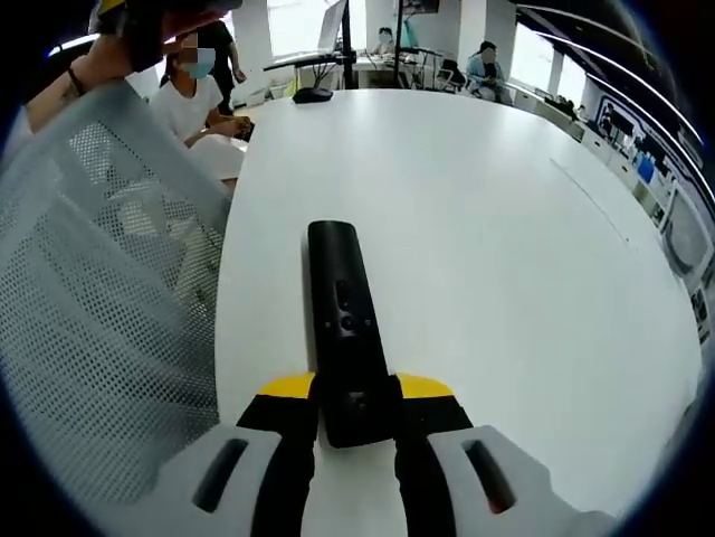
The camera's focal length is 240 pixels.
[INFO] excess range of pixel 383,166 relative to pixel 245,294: 3.8 in
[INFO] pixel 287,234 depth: 7.4 in
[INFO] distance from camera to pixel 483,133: 13.7 in
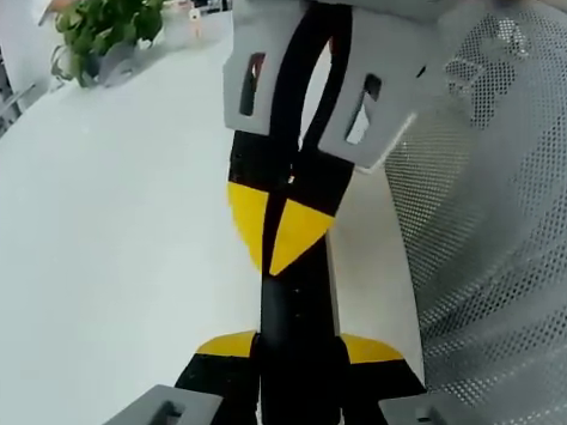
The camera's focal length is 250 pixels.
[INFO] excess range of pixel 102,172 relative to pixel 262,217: 4.3 in
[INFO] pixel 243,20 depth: 3.1 in
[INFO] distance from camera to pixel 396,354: 2.9 in
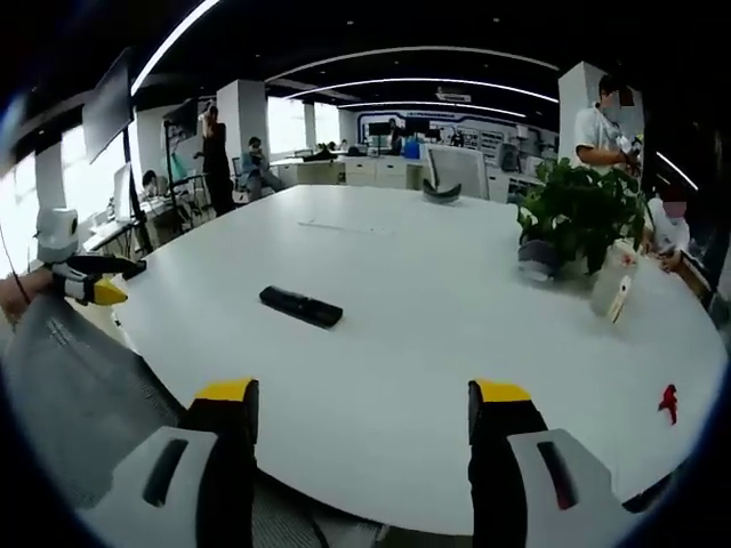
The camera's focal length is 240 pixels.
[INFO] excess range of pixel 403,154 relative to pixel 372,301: 118.7 in
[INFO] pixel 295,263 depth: 19.7 in
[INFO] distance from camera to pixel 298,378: 10.1 in
